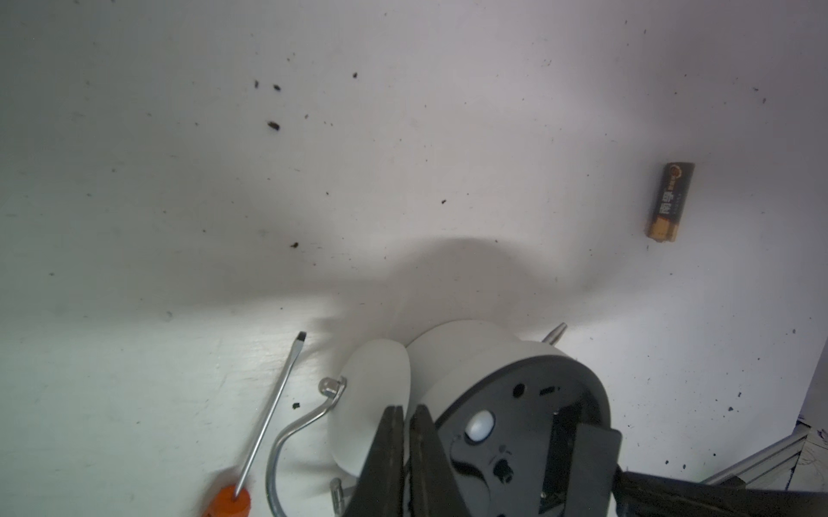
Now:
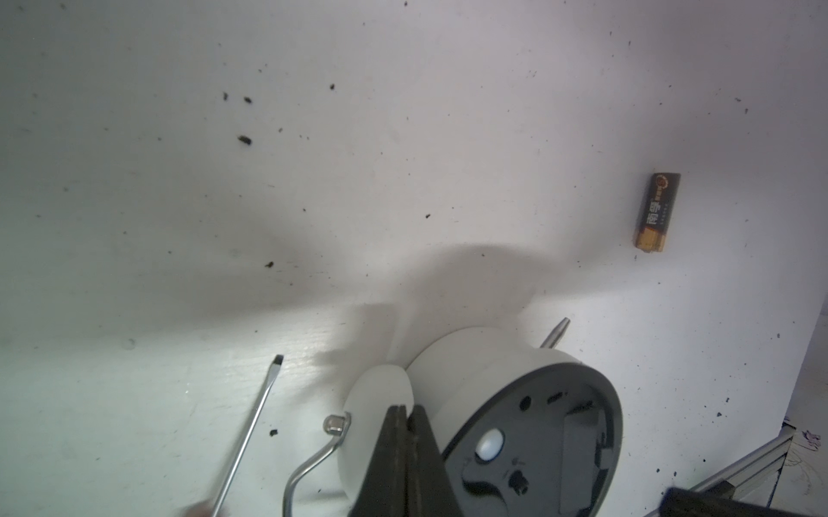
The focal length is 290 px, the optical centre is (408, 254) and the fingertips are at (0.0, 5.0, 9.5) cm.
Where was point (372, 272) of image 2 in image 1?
[390, 255]
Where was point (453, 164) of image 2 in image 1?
[468, 151]
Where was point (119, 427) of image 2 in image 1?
[157, 393]
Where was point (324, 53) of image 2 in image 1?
[348, 43]
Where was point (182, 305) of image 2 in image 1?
[215, 281]
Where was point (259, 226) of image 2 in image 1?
[285, 208]
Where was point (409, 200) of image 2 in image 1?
[425, 185]
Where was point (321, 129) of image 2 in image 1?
[344, 116]
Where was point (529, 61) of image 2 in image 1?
[544, 51]
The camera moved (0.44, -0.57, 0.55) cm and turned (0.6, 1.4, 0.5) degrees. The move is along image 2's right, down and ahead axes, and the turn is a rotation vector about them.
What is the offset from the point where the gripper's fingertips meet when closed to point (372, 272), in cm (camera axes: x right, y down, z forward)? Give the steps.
Match in image 1: (390, 255)
Lens distortion: small, but non-square pixels can throw off triangulation
Depth by eye ~ 13.3 cm
Right of the camera = (x - centre x) * depth / focal length = (372 - 408) * 13.3 / 290 = -1.7 cm
Down from the camera = (y - centre y) * depth / focal length = (272 - 254) * 13.3 / 290 = 0.8 cm
From the fingertips = (right, down, depth) - fingertips = (-1.7, 0.8, 13.3) - (0.0, 5.0, 9.5) = (-1.7, -4.2, 3.8) cm
If I closed now, would that point be between the fingertips? no
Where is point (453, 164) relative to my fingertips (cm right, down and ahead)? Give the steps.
Match in image 1: (468, 151)
Lens distortion: small, but non-square pixels can throw off triangulation
Depth by eye ~ 13.7 cm
Right of the camera ~ 2.1 cm
Down from the camera ~ -4.0 cm
From the fingertips = (right, down, depth) - fingertips = (2.1, -4.0, 13.7) - (0.0, 5.0, 9.5) = (2.1, -9.0, 4.2) cm
If I closed now, would that point be between the fingertips? no
